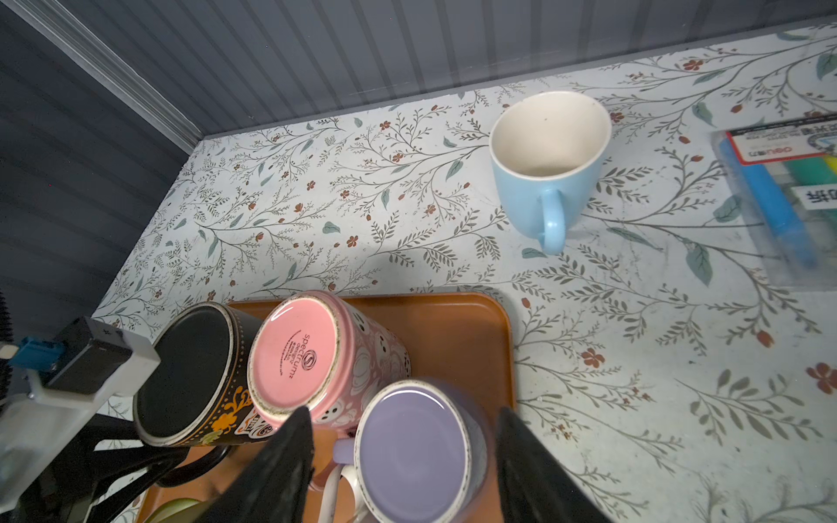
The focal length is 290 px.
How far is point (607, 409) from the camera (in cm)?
21.8
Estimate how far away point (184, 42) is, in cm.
51.6
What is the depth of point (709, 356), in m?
0.210
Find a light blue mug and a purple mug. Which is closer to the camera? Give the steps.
Light blue mug: at (550, 133), depth ~ 25.7 cm
Purple mug: at (414, 460), depth ~ 17.2 cm
Depths: 17.2 < 25.7
Closer to the camera: purple mug
